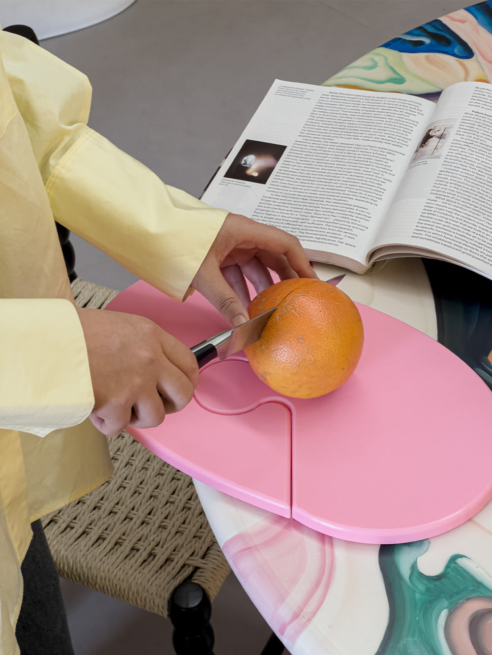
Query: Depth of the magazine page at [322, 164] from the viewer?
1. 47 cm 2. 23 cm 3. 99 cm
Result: 3
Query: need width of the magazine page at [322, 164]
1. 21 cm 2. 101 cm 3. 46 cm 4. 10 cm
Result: 1
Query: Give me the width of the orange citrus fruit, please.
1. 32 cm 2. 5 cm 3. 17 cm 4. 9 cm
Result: 4
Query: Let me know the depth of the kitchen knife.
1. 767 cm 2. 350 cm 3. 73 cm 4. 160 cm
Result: 3
